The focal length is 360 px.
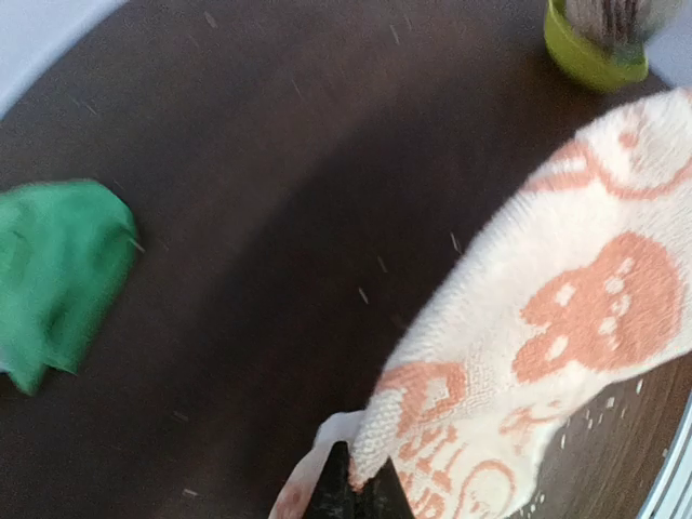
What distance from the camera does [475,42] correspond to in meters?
0.267

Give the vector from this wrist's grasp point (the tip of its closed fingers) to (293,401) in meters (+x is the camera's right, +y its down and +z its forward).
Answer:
(-0.035, 0.019, 0.097)

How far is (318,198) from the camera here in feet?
0.723

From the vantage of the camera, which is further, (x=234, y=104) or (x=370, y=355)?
(x=234, y=104)

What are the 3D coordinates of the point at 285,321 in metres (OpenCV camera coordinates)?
(-0.039, 0.029, 0.201)

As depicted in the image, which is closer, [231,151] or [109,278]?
[109,278]

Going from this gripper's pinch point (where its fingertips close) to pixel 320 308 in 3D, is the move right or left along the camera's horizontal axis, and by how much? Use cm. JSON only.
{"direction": "left", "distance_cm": 2.0}

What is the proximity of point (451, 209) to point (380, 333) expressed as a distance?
0.297 feet

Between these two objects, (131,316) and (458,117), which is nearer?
(131,316)

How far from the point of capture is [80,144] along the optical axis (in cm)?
22.3

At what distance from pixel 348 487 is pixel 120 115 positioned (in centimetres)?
29.9

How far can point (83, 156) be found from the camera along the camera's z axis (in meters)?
0.221

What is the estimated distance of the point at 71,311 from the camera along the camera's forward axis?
18.4 centimetres

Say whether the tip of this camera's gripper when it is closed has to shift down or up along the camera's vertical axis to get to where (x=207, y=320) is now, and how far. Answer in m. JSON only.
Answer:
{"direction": "up", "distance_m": 0.024}

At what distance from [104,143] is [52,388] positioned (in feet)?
0.606

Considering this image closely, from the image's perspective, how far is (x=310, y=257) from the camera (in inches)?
8.30

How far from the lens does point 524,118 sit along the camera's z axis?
0.248 meters

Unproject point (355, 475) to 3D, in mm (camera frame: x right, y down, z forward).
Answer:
(0, 45, 72)

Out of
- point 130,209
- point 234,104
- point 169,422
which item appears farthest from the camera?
point 234,104

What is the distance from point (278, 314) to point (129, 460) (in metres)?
0.135

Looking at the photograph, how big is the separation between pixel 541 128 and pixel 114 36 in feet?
1.332

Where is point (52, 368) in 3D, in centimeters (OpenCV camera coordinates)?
(-20.5, 6.6, 18.2)

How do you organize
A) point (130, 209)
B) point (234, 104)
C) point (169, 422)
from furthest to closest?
point (234, 104) > point (130, 209) > point (169, 422)

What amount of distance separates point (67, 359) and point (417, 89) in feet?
1.018

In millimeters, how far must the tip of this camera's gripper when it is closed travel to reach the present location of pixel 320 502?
31

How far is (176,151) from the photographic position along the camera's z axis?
22.4 centimetres

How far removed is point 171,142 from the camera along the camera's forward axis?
0.226 meters
